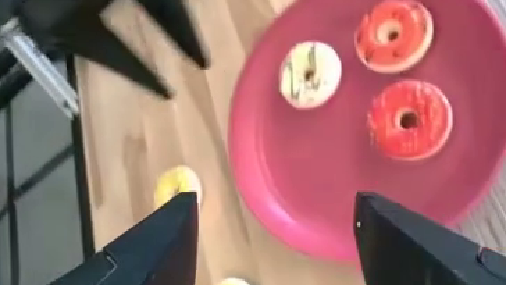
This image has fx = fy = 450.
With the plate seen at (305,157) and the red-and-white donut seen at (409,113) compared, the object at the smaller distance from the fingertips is the red-and-white donut.
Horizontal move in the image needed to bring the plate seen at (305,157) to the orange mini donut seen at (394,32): right.
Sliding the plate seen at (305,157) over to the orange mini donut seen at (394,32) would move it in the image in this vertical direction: up.
